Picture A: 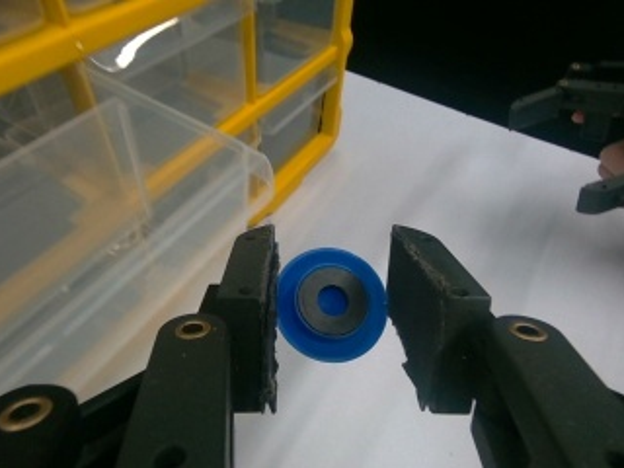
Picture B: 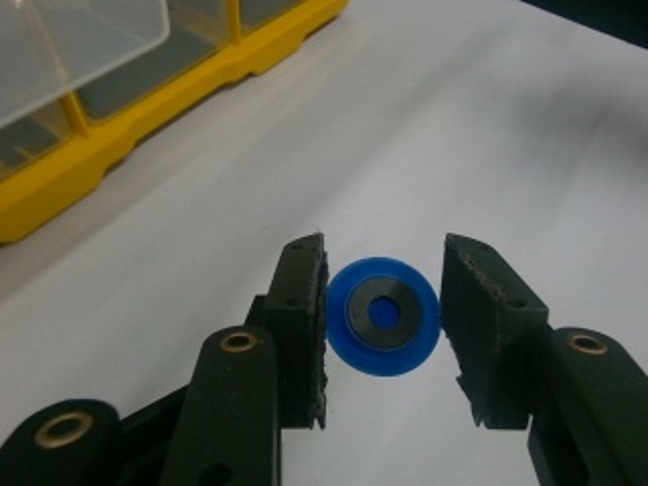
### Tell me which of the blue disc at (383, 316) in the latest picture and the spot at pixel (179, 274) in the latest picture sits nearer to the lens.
the blue disc at (383, 316) in the latest picture

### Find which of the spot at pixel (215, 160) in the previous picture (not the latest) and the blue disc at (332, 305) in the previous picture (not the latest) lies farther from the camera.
the spot at pixel (215, 160) in the previous picture (not the latest)

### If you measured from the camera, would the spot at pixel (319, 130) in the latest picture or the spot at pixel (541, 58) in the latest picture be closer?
the spot at pixel (319, 130) in the latest picture

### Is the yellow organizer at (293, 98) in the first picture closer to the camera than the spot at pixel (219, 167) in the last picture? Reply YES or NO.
NO

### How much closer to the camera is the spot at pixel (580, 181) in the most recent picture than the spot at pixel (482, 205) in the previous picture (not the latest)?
13.7 cm

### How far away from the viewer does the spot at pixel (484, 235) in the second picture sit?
26.2 cm

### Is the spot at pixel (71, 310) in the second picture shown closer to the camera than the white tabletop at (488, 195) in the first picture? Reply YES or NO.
YES

